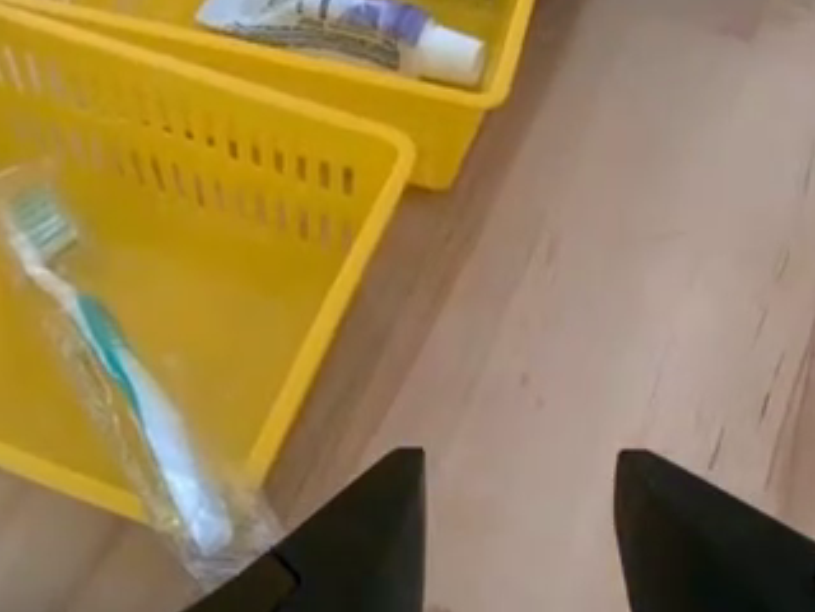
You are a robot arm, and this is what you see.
### To point the jaws dead-on at the tube located at [345, 21], how much should they move horizontally and vertically in the gripper's frame? Use millimeters. Count right and down as positive.
[-47, -64]

### How far does the hand need to go straight ahead to be even with the tube located at [345, 21]? Use millimeters.
205

### So if I just push forward from here, do I pass within 40mm of the toothbrush located at [123, 378]? Write 1 for yes and 0 for no.
0

### Is the toothbrush located at [123, 378] beyond where the jaws end up after a 100mm advance along their pointing direction? Write 1 for yes and 0 for no.
0

